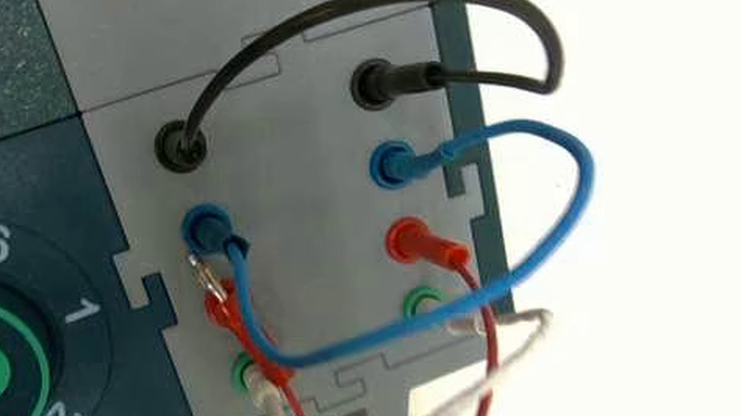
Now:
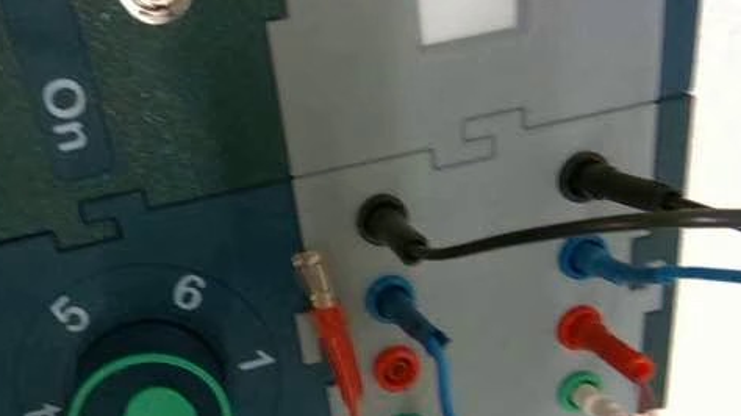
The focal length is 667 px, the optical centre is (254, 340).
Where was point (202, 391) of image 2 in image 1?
[14, 339]
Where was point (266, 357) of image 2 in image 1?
[91, 306]
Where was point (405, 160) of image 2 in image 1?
[194, 83]
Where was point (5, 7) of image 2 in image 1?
out of view
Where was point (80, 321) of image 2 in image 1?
out of view
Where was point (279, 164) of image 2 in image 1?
[64, 100]
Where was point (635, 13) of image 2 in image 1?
out of view
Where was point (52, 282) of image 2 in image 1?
out of view
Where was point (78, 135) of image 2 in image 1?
out of view
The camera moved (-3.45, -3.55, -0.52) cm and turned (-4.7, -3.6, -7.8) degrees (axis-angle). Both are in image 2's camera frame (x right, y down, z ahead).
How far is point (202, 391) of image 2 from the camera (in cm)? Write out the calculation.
In image 1: (14, 339)
Lens distortion: small
Corrected for the turn = (14, 339) rotated by (4.7, 3.6, 7.8) degrees = (65, 256)
Shift in x = 65 - 202 = -137 px
Pixels from centre = 65 - 254 = -189 px
Depth = (focal length * move right - pixels from centre * move ahead) / shift = (667 * (-3.45) - (-189) * (-0.52)) / (-137) = (-2301.15 - 98.28) / (-137) = -2399.43 / (-137) = 17.5 cm
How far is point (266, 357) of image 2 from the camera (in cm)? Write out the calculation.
In image 1: (91, 306)
Lens distortion: small
Corrected for the turn = (91, 306) rotated by (4.7, 3.6, 7.8) degrees = (143, 233)
Shift in y = 233 - 357 = -124 px
Pixels from centre = 233 - 340 = -107 px
Depth = (focal length * move down - pixels from centre * move ahead) / shift = (667 * (-3.55) - (-107) * (-0.52)) / (-124) = (-2367.85 - 55.64) / (-124) = -2423.49 / (-124) = 19.5 cm
